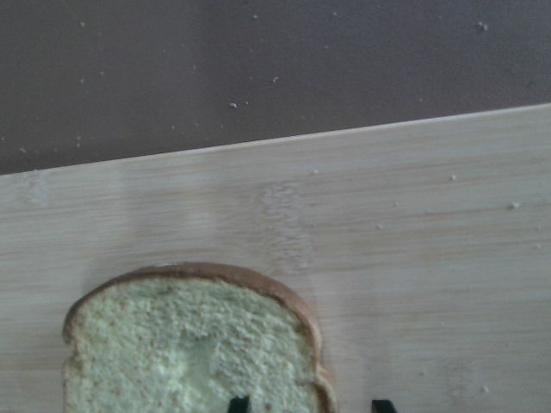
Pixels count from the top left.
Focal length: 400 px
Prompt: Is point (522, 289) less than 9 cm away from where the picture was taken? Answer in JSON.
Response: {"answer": false}

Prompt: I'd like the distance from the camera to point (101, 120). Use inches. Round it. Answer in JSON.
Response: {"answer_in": 7}

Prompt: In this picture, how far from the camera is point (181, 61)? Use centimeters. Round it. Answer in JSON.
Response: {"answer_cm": 18}

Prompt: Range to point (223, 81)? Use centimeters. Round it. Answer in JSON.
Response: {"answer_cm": 18}

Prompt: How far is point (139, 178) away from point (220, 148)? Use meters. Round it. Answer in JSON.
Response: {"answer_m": 0.04}

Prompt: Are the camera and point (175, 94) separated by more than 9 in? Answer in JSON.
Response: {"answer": false}

